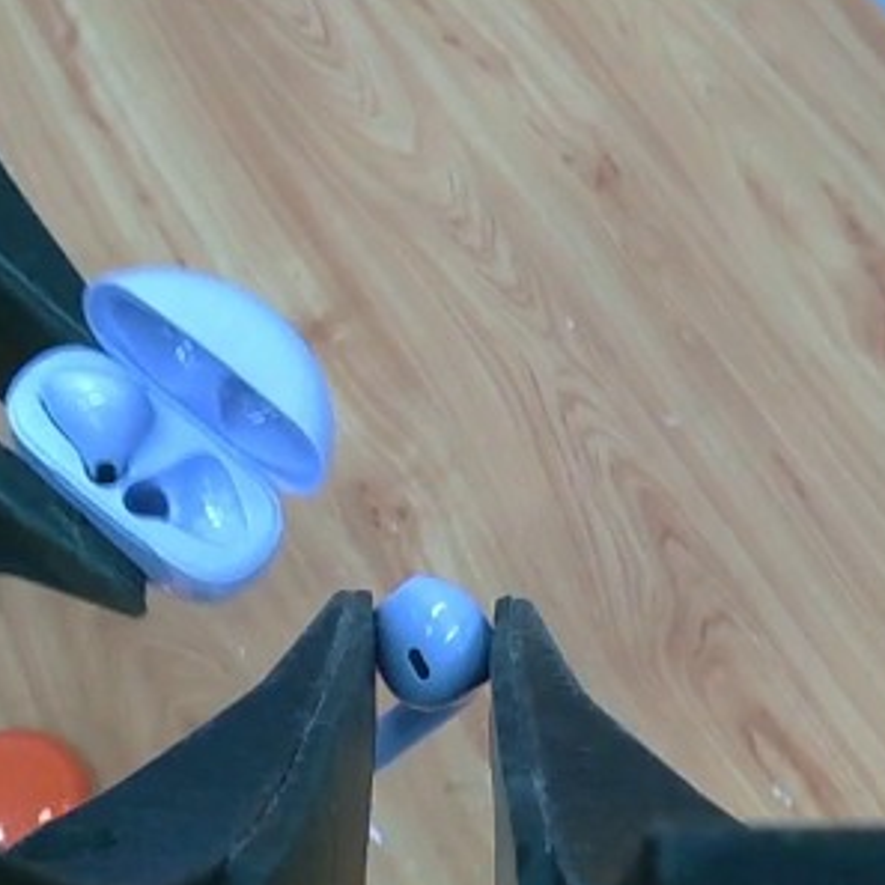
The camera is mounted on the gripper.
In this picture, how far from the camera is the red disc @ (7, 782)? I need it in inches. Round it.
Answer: 14
